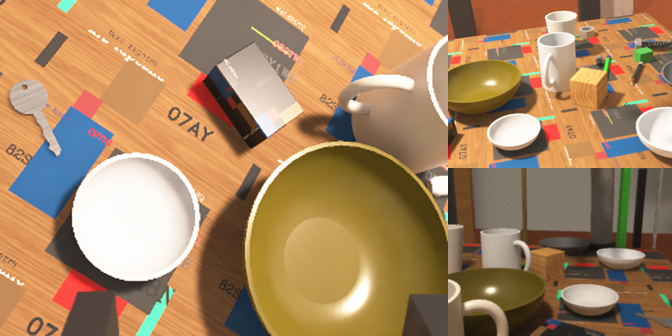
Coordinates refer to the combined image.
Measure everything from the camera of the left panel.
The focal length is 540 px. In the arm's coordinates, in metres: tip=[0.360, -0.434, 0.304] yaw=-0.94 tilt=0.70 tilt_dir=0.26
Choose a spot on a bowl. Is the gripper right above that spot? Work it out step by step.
Bowl: pixel (135, 217)
Spot straight below the gripper: (124, 298)
Offset right in the image: about 0.004 m
Offset up in the image: about 0.055 m
Image right, in the arm's axes = (cos(yaw), sin(yaw)) = (cos(-0.94), sin(-0.94)) = (0.590, -0.808)
Image up, in the arm's axes = (-sin(yaw), cos(yaw)) = (0.808, 0.590)
Move = offset right * image right + offset up * image up = 0.004 * (0.590, -0.808) + 0.055 * (0.808, 0.590) = (0.047, 0.029) m
Target = tip + move = (0.360, -0.434) + (0.047, 0.029) = (0.407, -0.405) m
Length of the move = sqrt(0.047^2 + 0.029^2) = 0.055 m
Lined up (within 0.02 m)? 0.055 >= 0.02, so no
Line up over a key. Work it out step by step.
Key: pixel (34, 107)
Spot straight below the gripper: (124, 298)
Offset right in the image: about -0.069 m
Offset up in the image: about 0.127 m
Image right, in the arm's axes = (cos(yaw), sin(yaw)) = (cos(-0.94), sin(-0.94)) = (0.590, -0.808)
Image up, in the arm's axes = (-sin(yaw), cos(yaw)) = (0.808, 0.590)
Move = offset right * image right + offset up * image up = -0.069 * (0.590, -0.808) + 0.127 * (0.808, 0.590) = (0.062, 0.131) m
Target = tip + move = (0.360, -0.434) + (0.062, 0.131) = (0.422, -0.303) m
Length of the move = sqrt(0.062^2 + 0.131^2) = 0.145 m
Lined up before the move (within 0.02 m)? 0.145 >= 0.02, so no
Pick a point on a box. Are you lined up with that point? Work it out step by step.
Box: pixel (252, 94)
Spot straight below the gripper: (124, 298)
Offset right in the image: about 0.080 m
Offset up in the image: about 0.143 m
Image right, in the arm's axes = (cos(yaw), sin(yaw)) = (cos(-0.94), sin(-0.94)) = (0.590, -0.808)
Image up, in the arm's axes = (-sin(yaw), cos(yaw)) = (0.808, 0.590)
Move = offset right * image right + offset up * image up = 0.080 * (0.590, -0.808) + 0.143 * (0.808, 0.590) = (0.163, 0.020) m
Target = tip + move = (0.360, -0.434) + (0.163, 0.020) = (0.523, -0.414) m
Length of the move = sqrt(0.163^2 + 0.020^2) = 0.164 m
Lined up (within 0.02 m)? 0.164 >= 0.02, so no
